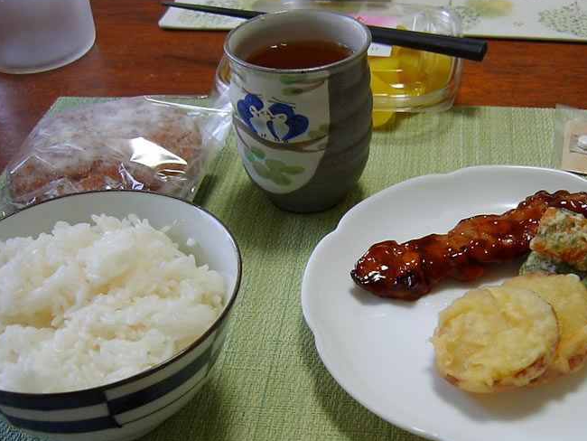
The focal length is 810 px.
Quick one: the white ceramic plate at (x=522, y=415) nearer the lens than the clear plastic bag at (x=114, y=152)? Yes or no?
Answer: yes
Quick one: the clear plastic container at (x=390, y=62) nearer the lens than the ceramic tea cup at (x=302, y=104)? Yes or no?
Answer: no
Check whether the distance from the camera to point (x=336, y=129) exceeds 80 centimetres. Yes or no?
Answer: no
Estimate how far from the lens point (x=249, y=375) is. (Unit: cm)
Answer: 35.9 centimetres
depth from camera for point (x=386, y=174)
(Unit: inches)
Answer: 18.1 inches
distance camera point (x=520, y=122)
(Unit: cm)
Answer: 49.1 centimetres
